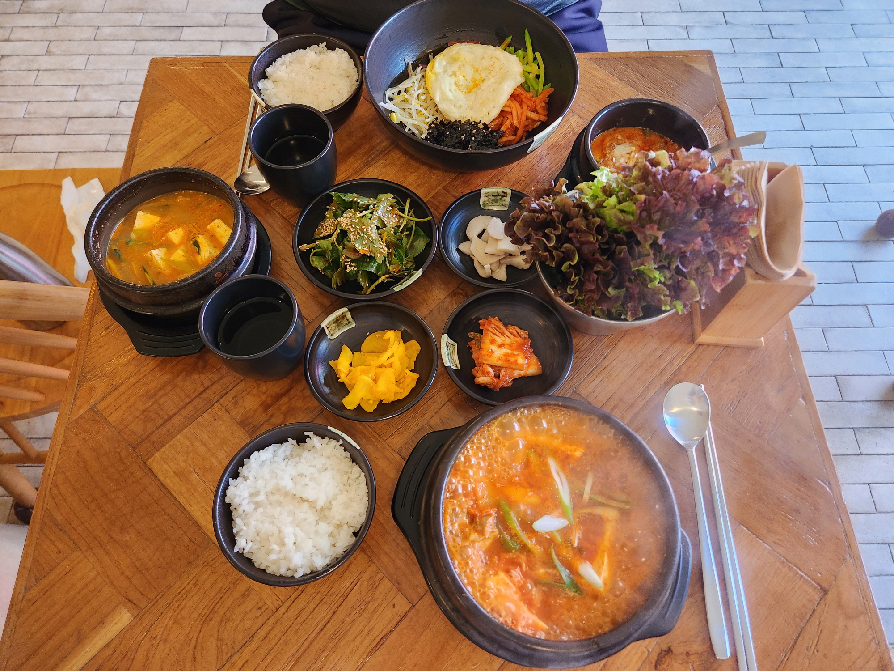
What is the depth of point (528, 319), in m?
0.492
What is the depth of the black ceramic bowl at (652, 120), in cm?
55.6
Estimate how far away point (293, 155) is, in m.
0.520
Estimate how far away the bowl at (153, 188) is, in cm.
51.7
